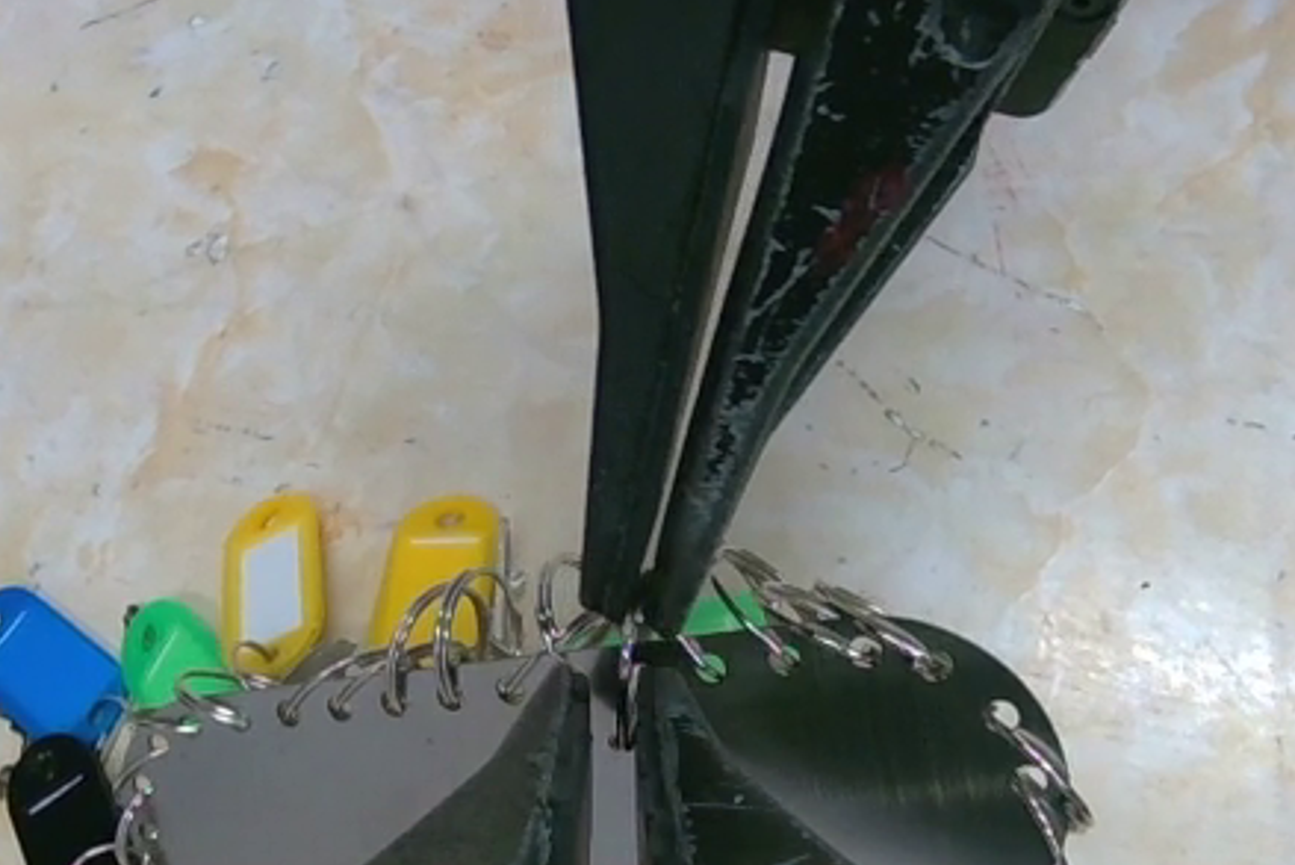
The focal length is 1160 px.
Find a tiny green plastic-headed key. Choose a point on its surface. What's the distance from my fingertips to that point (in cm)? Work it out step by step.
Where the fingertips would meet: at (615, 699), depth ≈ 14.9 cm
Tiny green plastic-headed key: at (169, 645), depth ≈ 23.3 cm
Forward = object depth − fingertip depth = 23.3 − 14.9 = 8.4 cm
Right of the fingertips ≈ -9.0 cm
Down from the fingertips ≈ 0.0 cm
Straight-line distance = √(forward² + right² + down²) = √(8.4² + (-9.0)² + 0.0²) = 12.3 cm
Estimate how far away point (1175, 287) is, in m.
0.225
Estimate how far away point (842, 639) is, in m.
0.152
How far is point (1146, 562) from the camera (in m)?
0.206
